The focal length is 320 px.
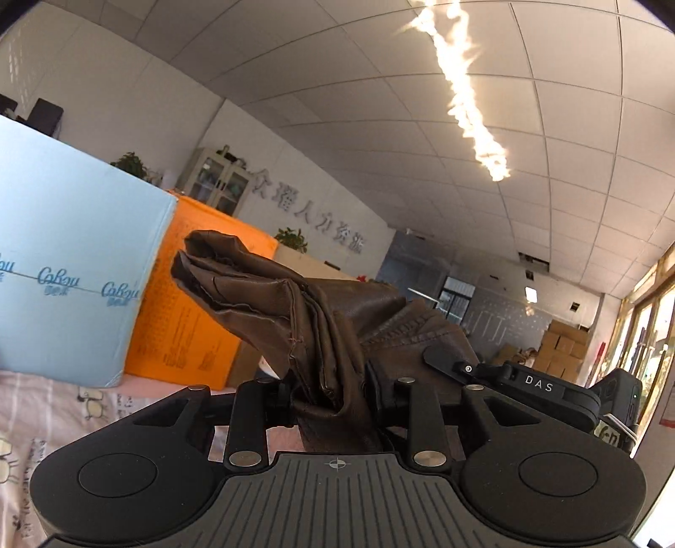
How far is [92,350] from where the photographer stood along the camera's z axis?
0.286 m

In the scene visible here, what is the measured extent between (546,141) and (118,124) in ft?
13.567

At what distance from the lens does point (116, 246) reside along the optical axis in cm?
28.2

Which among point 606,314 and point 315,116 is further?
point 606,314

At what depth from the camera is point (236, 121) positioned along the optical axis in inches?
136.64

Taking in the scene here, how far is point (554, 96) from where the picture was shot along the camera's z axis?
1.366 metres

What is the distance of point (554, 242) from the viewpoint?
3284mm

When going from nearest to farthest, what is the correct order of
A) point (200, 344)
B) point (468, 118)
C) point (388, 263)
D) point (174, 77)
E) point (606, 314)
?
point (200, 344), point (468, 118), point (174, 77), point (606, 314), point (388, 263)

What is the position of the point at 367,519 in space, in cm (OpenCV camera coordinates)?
(0.5, 4.0, 4.4)

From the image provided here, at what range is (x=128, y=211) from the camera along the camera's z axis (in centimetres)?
28.1

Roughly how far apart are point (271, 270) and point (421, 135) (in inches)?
120.40

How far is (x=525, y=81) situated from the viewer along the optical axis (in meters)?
1.390

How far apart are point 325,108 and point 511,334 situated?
4953 mm

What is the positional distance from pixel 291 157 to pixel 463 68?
10.051 feet

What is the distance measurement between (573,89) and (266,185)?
3.779 m

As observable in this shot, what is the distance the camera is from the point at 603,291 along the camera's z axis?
3629 mm

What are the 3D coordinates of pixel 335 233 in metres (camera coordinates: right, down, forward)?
(-0.048, -0.941, 5.222)

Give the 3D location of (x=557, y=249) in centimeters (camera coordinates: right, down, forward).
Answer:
(290.8, -54.2, 344.4)

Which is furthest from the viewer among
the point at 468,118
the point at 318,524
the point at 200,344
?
the point at 468,118

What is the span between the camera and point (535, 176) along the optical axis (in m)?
2.323

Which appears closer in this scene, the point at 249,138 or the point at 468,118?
the point at 468,118

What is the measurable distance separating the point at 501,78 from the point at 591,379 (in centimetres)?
423.1

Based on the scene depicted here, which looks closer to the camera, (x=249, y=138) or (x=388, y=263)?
(x=249, y=138)
